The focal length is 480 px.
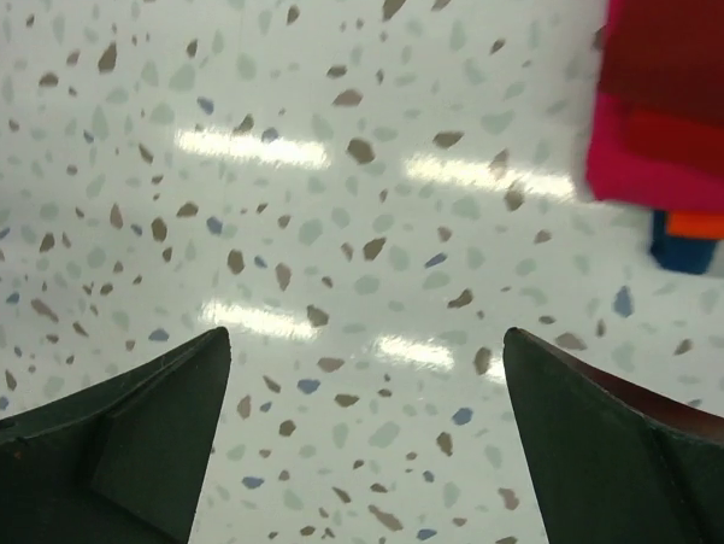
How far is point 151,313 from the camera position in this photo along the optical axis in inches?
15.60

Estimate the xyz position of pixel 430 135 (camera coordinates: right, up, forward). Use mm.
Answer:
(48, 95, 332)

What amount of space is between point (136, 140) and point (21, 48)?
12.7 centimetres

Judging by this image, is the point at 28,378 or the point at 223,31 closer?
the point at 223,31

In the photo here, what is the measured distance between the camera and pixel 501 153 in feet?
1.06

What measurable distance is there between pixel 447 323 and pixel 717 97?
202 millimetres

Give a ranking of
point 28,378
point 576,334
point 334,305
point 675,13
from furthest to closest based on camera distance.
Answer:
point 28,378 → point 334,305 → point 576,334 → point 675,13

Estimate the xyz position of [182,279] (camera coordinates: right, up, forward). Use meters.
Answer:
(-0.146, -0.006, 0.386)

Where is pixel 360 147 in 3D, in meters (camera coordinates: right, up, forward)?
(-0.001, 0.089, 0.343)

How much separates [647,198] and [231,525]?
40.6 cm

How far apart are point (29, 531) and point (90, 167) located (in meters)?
0.39

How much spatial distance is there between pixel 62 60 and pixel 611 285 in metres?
0.45

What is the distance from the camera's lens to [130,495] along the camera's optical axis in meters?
0.09

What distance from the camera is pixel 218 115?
0.36 m

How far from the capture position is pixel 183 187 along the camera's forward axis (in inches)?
14.82

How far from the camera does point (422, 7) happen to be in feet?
1.06

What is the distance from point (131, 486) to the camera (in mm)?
88

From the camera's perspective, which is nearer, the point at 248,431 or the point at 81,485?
the point at 81,485

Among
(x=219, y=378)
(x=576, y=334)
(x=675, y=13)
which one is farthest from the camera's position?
(x=576, y=334)

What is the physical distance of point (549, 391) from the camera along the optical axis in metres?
0.11

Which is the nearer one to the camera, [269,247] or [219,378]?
[219,378]

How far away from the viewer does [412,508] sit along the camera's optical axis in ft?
1.20

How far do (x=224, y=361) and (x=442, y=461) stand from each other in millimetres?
264
